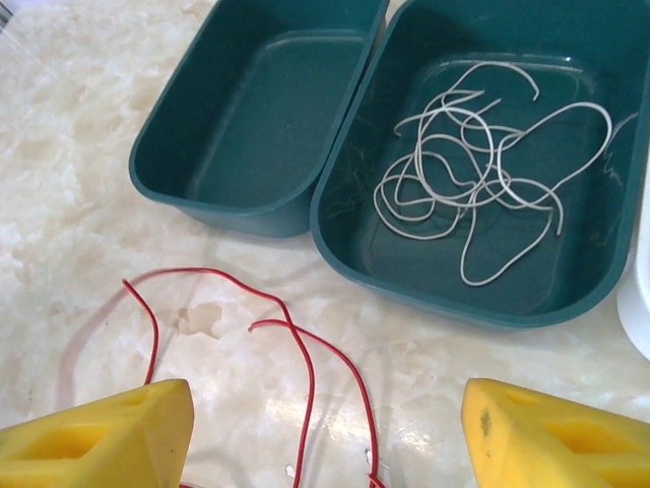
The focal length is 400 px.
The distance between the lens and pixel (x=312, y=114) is 36 centimetres.
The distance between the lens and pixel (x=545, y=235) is 26 centimetres.
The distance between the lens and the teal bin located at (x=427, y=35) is 31 centimetres.
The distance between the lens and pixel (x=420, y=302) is 20 centimetres.
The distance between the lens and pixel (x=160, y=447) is 8 centimetres.
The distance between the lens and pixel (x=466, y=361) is 24 centimetres.
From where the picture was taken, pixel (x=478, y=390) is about 9 centimetres away.
